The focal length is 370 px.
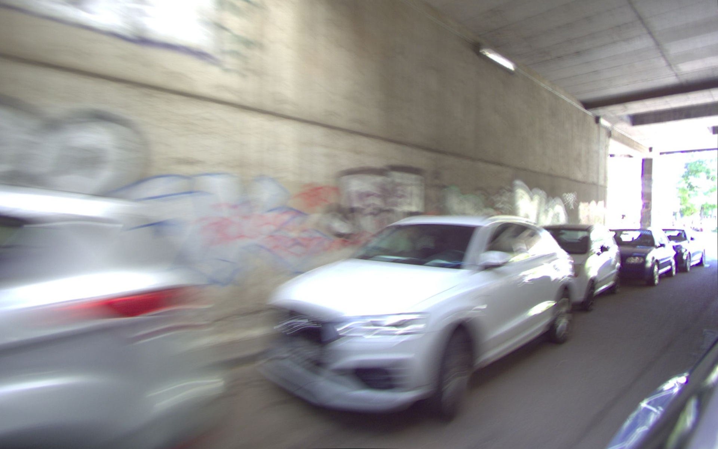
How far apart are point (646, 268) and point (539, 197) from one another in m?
2.86

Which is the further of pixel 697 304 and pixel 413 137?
pixel 697 304

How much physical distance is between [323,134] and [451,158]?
310cm

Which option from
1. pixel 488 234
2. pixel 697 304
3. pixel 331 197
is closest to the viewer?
pixel 488 234

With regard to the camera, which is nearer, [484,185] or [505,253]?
[505,253]

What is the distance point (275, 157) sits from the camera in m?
4.72

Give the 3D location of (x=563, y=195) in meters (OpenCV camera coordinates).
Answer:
(6.21, -0.72, 11.00)

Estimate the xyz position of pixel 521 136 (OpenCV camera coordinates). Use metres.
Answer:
(4.17, -1.99, 9.22)

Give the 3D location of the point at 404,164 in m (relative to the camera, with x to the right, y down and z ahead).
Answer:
(0.85, -0.91, 6.31)

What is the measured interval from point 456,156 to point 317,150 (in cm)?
341

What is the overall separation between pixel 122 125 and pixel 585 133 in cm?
1326

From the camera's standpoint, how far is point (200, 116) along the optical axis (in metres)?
4.11

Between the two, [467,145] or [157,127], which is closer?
[157,127]

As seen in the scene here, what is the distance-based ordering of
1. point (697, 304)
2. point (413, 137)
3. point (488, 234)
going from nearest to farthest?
1. point (488, 234)
2. point (413, 137)
3. point (697, 304)

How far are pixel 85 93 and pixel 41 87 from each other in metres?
0.31

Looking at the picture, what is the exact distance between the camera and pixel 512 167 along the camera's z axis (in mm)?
8942

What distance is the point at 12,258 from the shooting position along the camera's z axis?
1.36 metres

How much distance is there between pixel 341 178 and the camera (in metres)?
5.40

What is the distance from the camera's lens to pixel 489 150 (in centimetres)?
821

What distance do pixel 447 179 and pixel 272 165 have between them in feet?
12.3

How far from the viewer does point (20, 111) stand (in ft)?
10.3

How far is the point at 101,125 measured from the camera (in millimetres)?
3507

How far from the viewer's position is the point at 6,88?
10.1 feet
